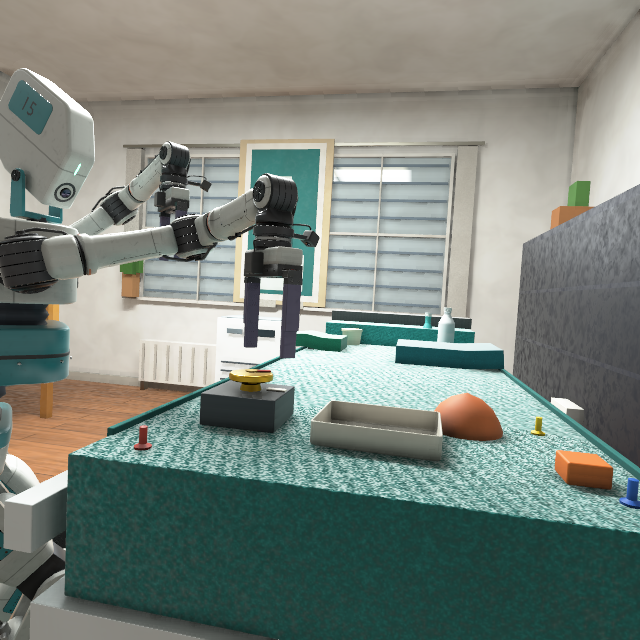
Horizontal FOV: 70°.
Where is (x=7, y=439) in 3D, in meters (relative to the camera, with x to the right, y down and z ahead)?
(-0.639, 0.244, 0.937)

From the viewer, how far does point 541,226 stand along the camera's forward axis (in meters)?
4.077

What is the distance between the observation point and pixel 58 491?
0.591m

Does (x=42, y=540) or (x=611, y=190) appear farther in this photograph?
(x=611, y=190)

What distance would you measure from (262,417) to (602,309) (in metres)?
1.679

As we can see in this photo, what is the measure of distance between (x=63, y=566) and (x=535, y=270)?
280.7 cm

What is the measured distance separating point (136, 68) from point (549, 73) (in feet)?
11.638

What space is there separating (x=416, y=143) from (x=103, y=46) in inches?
108.85

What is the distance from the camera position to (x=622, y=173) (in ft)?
9.848

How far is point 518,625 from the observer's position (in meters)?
0.465

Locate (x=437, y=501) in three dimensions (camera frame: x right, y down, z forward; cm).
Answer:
(12.4, 19.2, 48.4)

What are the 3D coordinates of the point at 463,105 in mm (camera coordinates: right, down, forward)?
(1302, -1947, 4162)

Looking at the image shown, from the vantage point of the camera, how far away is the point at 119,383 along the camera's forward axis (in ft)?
16.127

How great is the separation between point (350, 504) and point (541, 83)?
4.525 m

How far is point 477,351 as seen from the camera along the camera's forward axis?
146.7cm

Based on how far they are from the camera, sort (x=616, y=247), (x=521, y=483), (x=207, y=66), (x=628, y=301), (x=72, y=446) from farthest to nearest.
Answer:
(x=207, y=66)
(x=72, y=446)
(x=616, y=247)
(x=628, y=301)
(x=521, y=483)

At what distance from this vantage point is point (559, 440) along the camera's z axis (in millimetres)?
734

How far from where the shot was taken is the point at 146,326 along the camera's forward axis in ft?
15.978

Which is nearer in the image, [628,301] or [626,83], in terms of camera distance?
[628,301]

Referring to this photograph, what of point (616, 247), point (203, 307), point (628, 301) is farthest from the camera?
point (203, 307)

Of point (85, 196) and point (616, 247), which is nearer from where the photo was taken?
point (616, 247)

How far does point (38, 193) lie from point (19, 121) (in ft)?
0.558

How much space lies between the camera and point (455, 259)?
13.675ft
